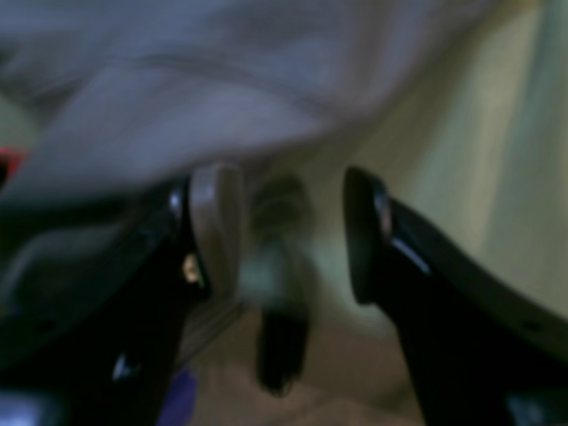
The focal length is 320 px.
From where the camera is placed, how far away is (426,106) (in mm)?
117

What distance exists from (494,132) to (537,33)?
38 mm

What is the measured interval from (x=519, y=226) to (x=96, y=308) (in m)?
0.13

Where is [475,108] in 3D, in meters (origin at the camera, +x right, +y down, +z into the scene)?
(0.073, -0.039, 0.120)

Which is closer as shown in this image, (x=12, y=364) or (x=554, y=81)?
(x=12, y=364)

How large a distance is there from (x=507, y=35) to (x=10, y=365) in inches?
6.57

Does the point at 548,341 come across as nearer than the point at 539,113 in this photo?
Yes

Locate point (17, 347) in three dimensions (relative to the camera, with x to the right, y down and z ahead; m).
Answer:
(-0.042, 0.021, 0.052)

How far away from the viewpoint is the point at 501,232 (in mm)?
118

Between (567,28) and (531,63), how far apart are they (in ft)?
0.05

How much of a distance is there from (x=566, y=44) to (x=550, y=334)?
115 mm

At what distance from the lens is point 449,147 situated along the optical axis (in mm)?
123

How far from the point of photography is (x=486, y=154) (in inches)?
4.66

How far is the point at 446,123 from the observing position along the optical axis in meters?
0.12

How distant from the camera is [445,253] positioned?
2.81 inches

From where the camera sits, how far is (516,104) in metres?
0.12

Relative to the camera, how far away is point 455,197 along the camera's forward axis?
12.2cm

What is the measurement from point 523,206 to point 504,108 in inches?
1.44

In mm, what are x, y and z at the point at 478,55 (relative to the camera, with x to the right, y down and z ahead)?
(74, -60, 121)

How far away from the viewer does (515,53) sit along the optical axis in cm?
11.6
